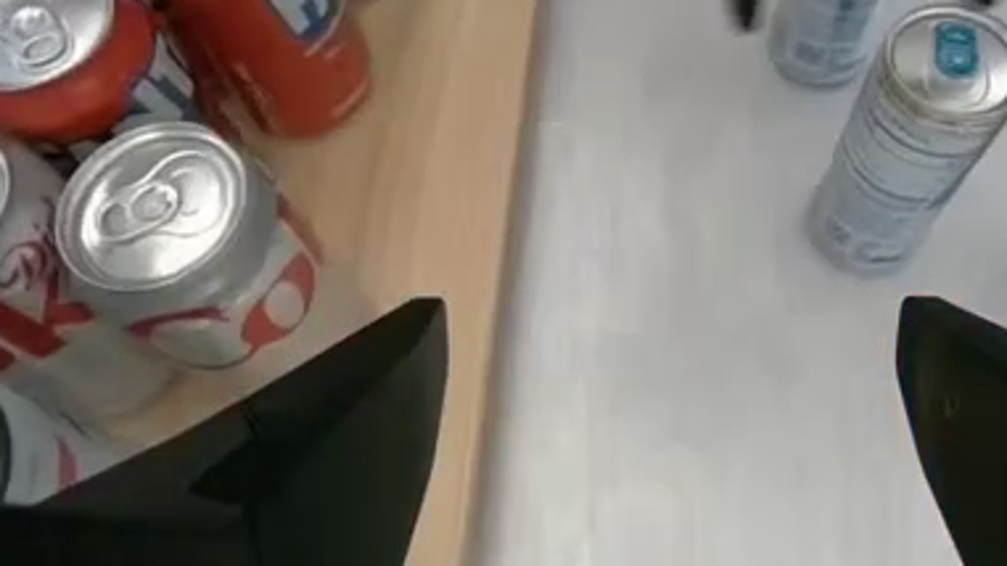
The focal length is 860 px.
Query: Would a gripper entering from the right border of the photo reach the silver can near x=944, y=83 sooner than one entering from the left border?
Result: yes
Query: Drag the silver can near x=944, y=83 horizontally toward the nearest side edge of the frame. Which of its sides is at the front, right or left?
Result: right
